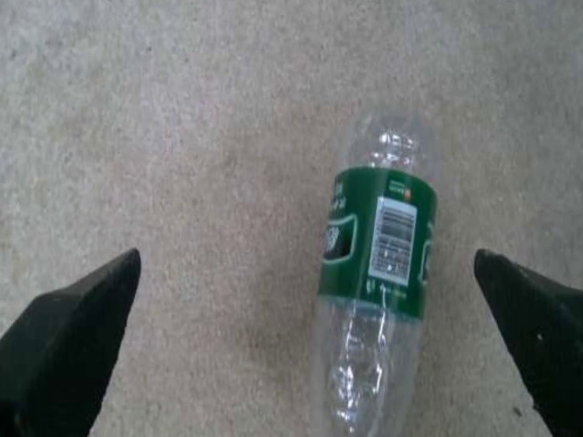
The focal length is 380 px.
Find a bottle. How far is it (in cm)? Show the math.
Location: (381, 220)
Edge pixels: (317, 305), (421, 318)
Size in the image = sqrt((421 - 317)**2 + (318 - 305)**2) = 105 px
Physical size ~ 5.4 cm
Distance = focal length * physical size / size in the image = 380 * 5.4 / 105 = 19.5 cm
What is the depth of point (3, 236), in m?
0.250
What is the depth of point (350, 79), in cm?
27.9
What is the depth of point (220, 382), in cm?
24.3
